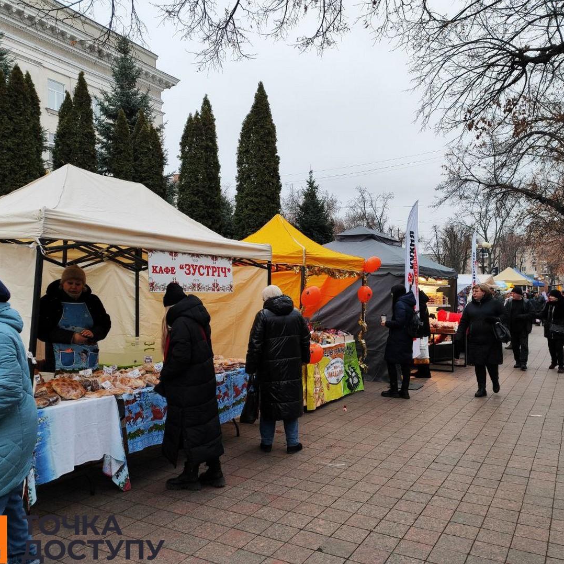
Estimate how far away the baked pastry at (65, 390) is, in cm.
403.1
